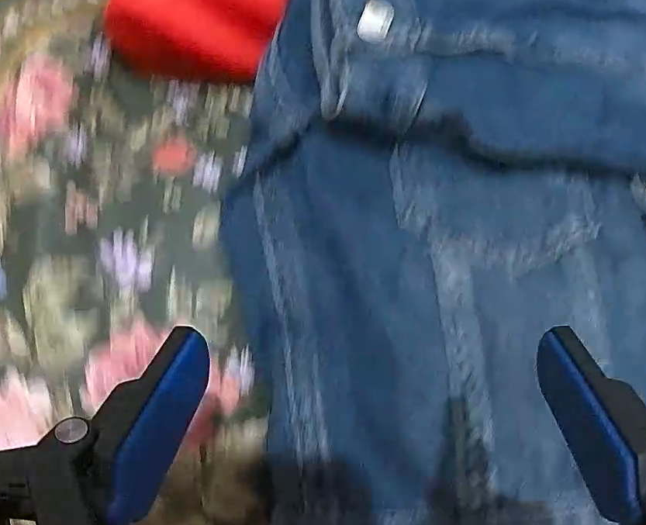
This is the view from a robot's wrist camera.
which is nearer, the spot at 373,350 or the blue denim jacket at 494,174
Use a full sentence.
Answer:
Between the spot at 373,350 and the blue denim jacket at 494,174, the one that comes first in depth is the spot at 373,350.
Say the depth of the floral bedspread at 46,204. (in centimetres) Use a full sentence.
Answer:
The estimated depth of the floral bedspread at 46,204 from the camera is 19.0 cm.
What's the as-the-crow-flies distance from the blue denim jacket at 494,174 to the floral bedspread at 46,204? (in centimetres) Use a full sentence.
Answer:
In the real scene, the blue denim jacket at 494,174 and the floral bedspread at 46,204 are separated by 21.7 cm, point to point.
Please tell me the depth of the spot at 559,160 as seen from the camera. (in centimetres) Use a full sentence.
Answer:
In this image, the depth of the spot at 559,160 is roughly 22.9 cm.
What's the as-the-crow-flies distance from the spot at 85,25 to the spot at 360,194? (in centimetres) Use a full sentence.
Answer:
The segment joining the spot at 85,25 and the spot at 360,194 has a length of 20.2 cm.
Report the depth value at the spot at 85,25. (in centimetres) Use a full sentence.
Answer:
Looking through the camera, the spot at 85,25 is about 24.1 cm away.
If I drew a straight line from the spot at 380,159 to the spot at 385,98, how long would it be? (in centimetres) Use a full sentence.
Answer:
The distance from the spot at 380,159 to the spot at 385,98 is 3.1 cm.
